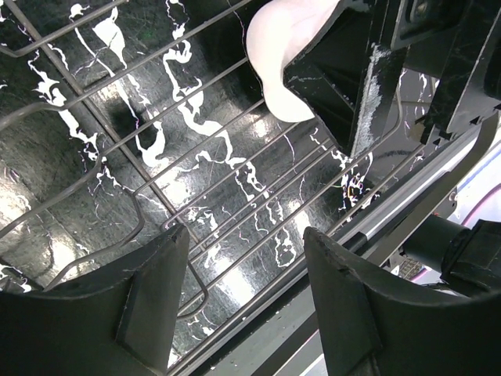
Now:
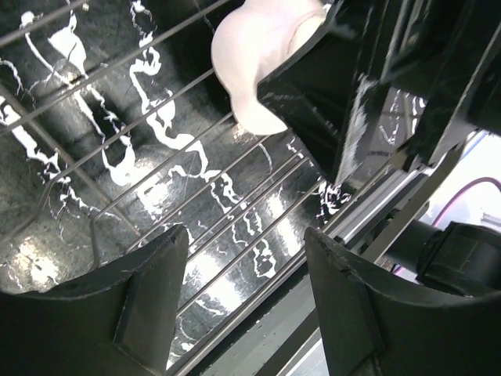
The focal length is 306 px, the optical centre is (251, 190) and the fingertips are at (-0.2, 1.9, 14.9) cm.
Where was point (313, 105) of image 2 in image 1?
[331, 83]
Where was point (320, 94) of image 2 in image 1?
[339, 73]
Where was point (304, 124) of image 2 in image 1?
[325, 104]
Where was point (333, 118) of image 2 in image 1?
[349, 93]
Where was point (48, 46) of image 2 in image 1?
[92, 35]
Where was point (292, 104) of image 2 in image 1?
[314, 85]
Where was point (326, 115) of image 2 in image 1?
[342, 90]
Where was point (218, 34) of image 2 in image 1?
[252, 24]
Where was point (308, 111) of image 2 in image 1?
[328, 90]
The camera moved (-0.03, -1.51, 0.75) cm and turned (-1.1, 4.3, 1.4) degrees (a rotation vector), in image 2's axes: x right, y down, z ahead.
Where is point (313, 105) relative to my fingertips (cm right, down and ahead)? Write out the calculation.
Same point in image 1: (331, 83)
Lens distortion: small
Corrected for the turn = (331, 83) rotated by (1.1, -4.3, -1.4) degrees = (305, 77)
Disparity in y = 77 − 105 = -28 px
Pixels from centre = 77 − 190 = -113 px
Depth = (focal length × move down − pixels from centre × move ahead) ÷ disparity = (306 × (-1.51) − (-113) × 0.75) ÷ (-28) = (-462.06 − (-84.75)) ÷ (-28) = -377.31 ÷ (-28) = 13.5 cm
Right of the camera = (x − centre x) × depth ÷ focal length = (313 − 251) × 13.5 ÷ 306 = 2.7 cm
Down from the camera = (y − centre y) × depth ÷ focal length = (105 − 190) × 13.5 ÷ 306 = -3.8 cm
From the fingertips = (right, down, depth) − fingertips = (2.7, -3.8, 13.5) − (-0.2, 1.9, 14.9) = (2.9, -5.7, -1.4) cm
Between the fingers? no
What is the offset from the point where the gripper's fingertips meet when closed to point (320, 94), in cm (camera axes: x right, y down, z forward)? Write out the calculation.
Same point in image 1: (339, 73)
Lens distortion: small
Corrected for the turn = (339, 73) rotated by (1.1, -4.3, -1.4) degrees = (312, 67)
Disparity in y = 67 − 94 = -27 px
Pixels from centre = 67 − 190 = -123 px
Depth = (focal length × move down − pixels from centre × move ahead) ÷ disparity = (306 × (-1.51) − (-123) × 0.75) ÷ (-27) = (-462.06 − (-92.25)) ÷ (-27) = -369.81 ÷ (-27) = 13.7 cm
Right of the camera = (x − centre x) × depth ÷ focal length = (320 − 251) × 13.7 ÷ 306 = 3.1 cm
Down from the camera = (y − centre y) × depth ÷ focal length = (94 − 190) × 13.7 ÷ 306 = -4.3 cm
From the fingertips = (right, down, depth) − fingertips = (3.1, -4.3, 13.7) − (-0.2, 1.9, 14.9) = (3.3, -6.2, -1.2) cm
Between the fingers? no
